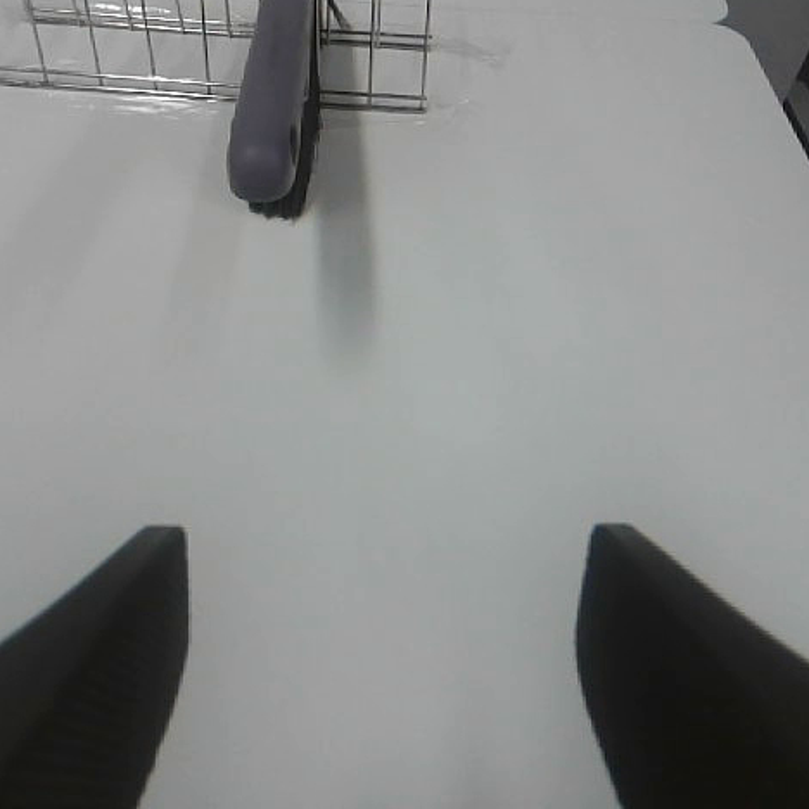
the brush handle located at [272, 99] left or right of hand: Left
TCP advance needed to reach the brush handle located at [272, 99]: 0.294 m
